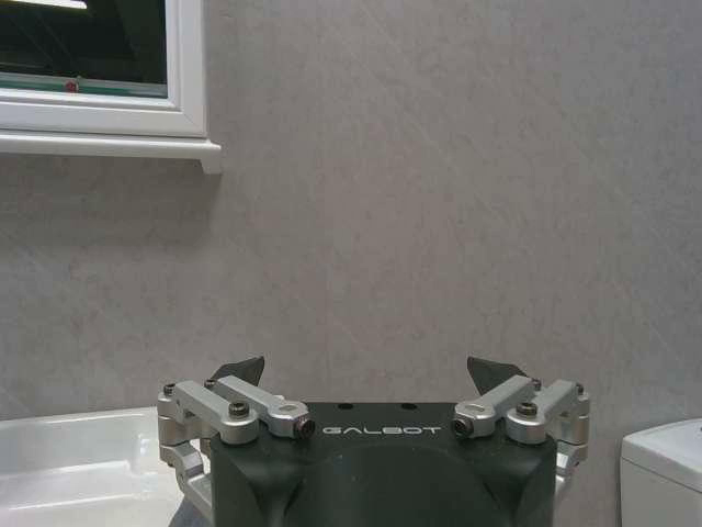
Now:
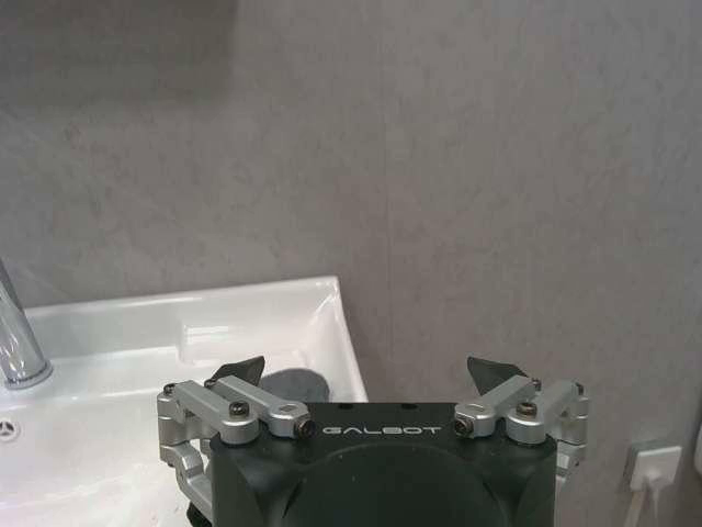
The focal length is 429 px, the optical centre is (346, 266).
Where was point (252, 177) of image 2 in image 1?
[218, 308]
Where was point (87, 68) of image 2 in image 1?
[98, 220]
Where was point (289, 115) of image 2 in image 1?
[251, 262]
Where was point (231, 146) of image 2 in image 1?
[203, 283]
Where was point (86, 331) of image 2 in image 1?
[40, 444]
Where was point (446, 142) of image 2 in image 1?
[374, 286]
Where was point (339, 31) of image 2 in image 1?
[293, 205]
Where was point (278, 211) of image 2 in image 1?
[236, 337]
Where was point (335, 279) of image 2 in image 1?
hidden
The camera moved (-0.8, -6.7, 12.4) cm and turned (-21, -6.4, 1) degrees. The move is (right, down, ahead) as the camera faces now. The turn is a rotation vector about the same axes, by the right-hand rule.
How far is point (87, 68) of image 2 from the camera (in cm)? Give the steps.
Match in image 1: (98, 220)
Lens distortion: small
Without the rotation = (98, 220) rotated by (21, 6.4, -1) degrees = (133, 59)
Disparity in x = 133 - 87 = 46 px
Pixels from centre = 133 - 346 = -213 px
Depth = (focal length × move right - pixels from centre × move ahead) / disparity = (429 × (-0.8) - (-213) × 12.4) / 46 = (-343.2 - (-2641.2)) / 46 = 2298 / 46 = 50.0 cm
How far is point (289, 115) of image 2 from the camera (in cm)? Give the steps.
Match in image 1: (251, 262)
Lens distortion: small
Without the rotation = (251, 262) rotated by (21, 6.4, -1) degrees = (294, 100)
Disparity in y = 100 - 115 = -15 px
Pixels from centre = 100 - 266 = -166 px
Depth = (focal length × move down - pixels from centre × move ahead) / disparity = (429 × (-6.7) - (-166) × 12.4) / (-15) = (-2874.3 - (-2058.4)) / (-15) = -815.9 / (-15) = 54.4 cm
